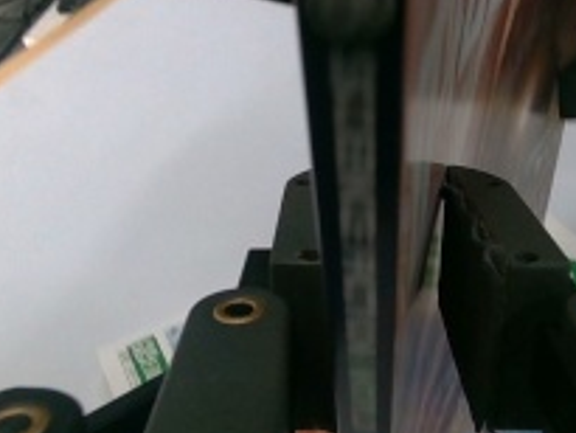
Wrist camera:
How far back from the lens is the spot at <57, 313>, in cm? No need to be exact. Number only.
34
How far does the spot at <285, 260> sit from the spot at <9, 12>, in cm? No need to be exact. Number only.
203
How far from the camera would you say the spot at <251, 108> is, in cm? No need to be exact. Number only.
45
